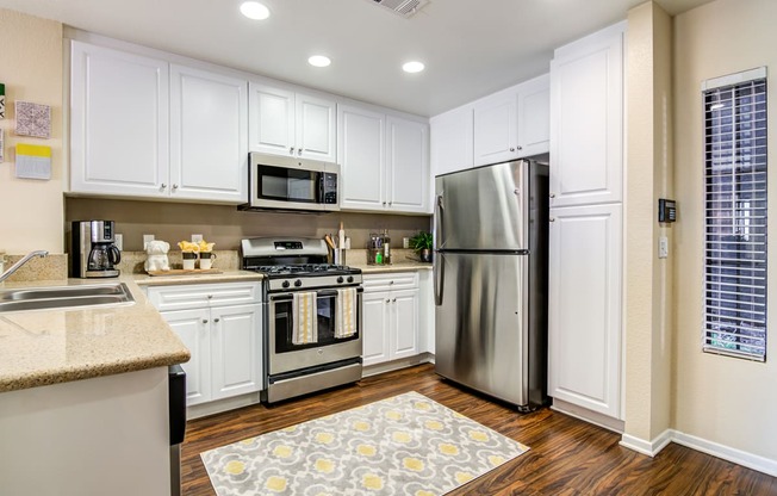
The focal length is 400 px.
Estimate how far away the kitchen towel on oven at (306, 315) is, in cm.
290.6
